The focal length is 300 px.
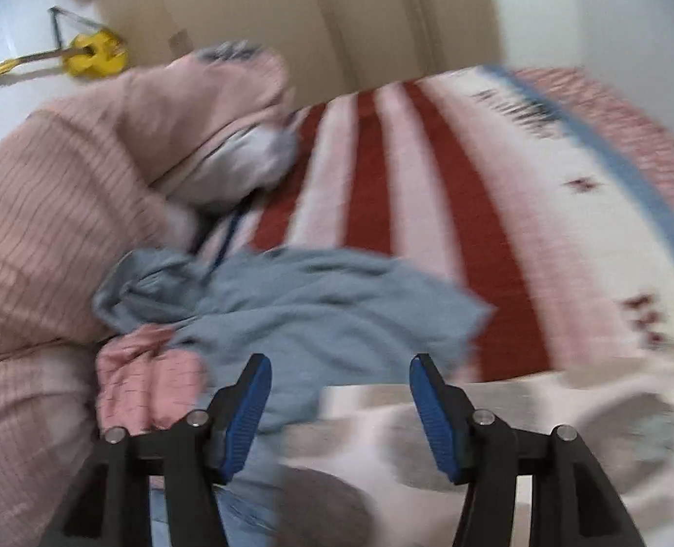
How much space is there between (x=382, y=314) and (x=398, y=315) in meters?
0.013

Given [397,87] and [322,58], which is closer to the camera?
[397,87]

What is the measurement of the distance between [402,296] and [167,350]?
22.2 centimetres

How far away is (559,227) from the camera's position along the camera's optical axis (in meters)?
0.266

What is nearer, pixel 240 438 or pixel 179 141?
pixel 240 438

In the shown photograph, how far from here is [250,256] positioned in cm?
34.5

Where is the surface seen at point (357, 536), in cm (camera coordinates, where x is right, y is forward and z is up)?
(1.0, 10.9, -13.5)

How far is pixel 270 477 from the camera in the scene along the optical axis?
13.7cm

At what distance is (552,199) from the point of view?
29.5 cm

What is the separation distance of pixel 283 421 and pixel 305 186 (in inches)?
15.49

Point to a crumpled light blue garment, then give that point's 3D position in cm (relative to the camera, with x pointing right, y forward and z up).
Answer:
(295, 304), at (-3.6, 25.5, -2.7)

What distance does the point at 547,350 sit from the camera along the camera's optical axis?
0.194 m

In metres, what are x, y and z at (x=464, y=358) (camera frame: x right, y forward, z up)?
(0.103, 0.220, -0.069)

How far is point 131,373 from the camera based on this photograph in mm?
194

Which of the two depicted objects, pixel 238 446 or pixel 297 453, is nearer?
pixel 238 446

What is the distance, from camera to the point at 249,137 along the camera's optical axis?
0.426 m

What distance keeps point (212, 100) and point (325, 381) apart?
461 millimetres

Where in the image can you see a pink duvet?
[26,222]

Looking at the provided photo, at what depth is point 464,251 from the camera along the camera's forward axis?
11.55 inches
